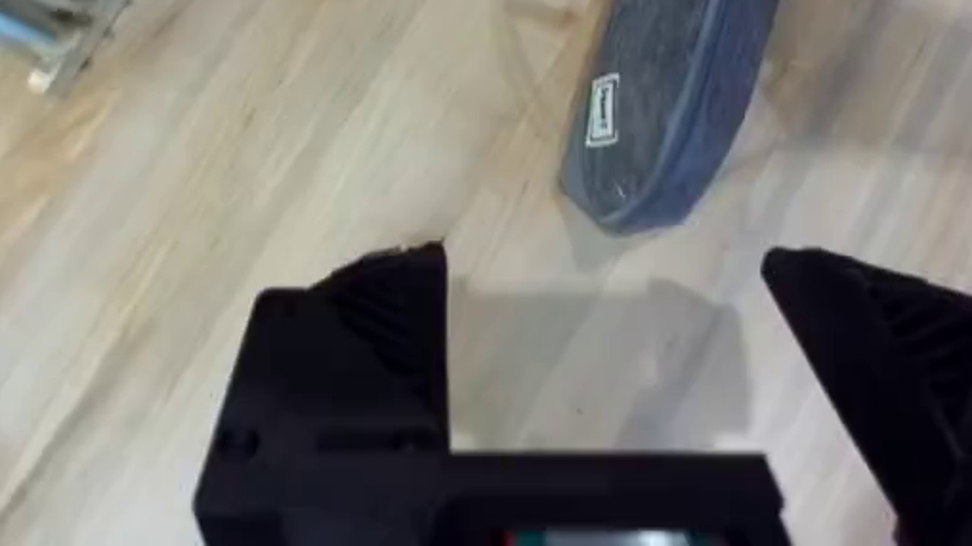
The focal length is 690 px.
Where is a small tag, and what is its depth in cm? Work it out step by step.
Position in the image: (600, 115)
Edges: (602, 146), (604, 75)
Apparent span = √((604 - 602)² + (146 - 75)²) = 71 px
Real span ≈ 3.6 cm
Distance from the camera = focal length · real span / apparent span = 690 · 3.6 / 71 = 35.0 cm
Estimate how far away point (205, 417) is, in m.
0.397
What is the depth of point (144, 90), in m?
0.440
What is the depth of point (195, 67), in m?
0.441
